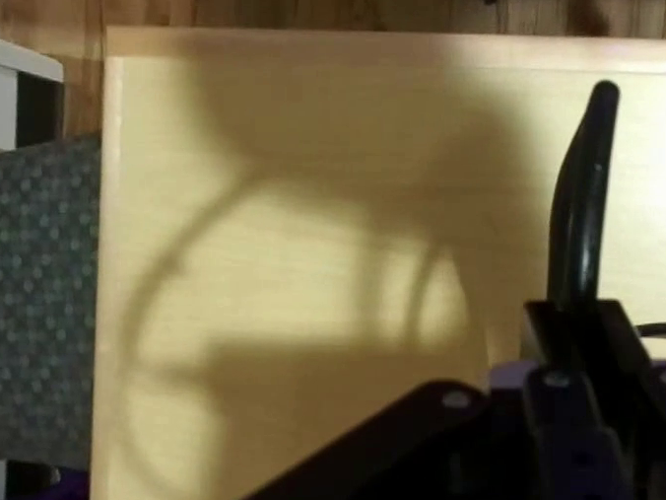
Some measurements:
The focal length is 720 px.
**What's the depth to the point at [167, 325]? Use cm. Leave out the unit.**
55.4

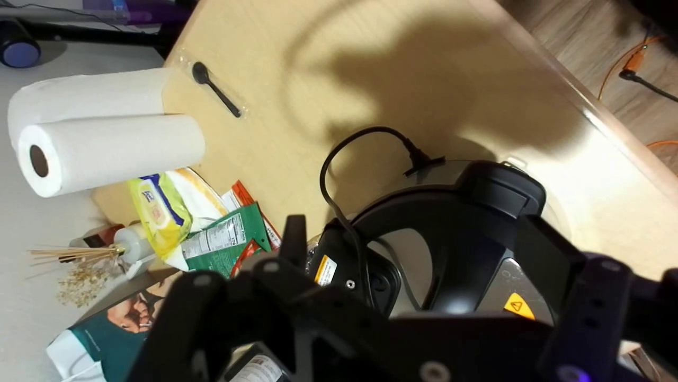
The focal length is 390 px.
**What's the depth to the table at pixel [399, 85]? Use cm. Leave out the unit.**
60.4

